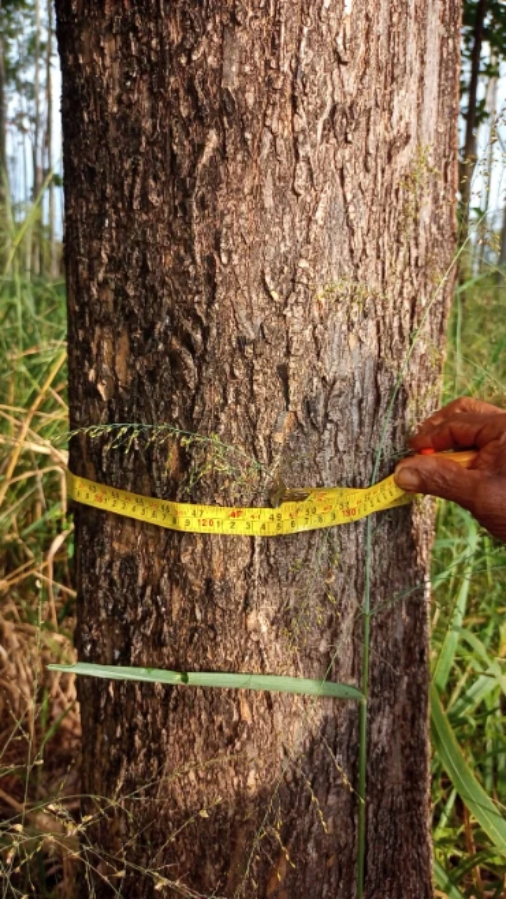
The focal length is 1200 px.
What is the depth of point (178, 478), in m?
0.84
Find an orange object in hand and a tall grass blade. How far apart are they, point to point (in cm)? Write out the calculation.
Orange object in hand: at (453, 457), depth ≈ 87.2 cm
Tall grass blade: at (220, 681), depth ≈ 84.3 cm
Gap in the image plane ≈ 23.1 cm
Depth gap = 87.2 − 84.3 = 2.9 cm
Total distance = √(gap in the image plane² + depth gap²) = √(23.1² + 2.9²) = 23.3 cm
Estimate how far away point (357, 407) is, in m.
0.86
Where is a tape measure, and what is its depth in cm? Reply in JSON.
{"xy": [250, 518], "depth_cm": 83.9}
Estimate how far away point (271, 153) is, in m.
0.80
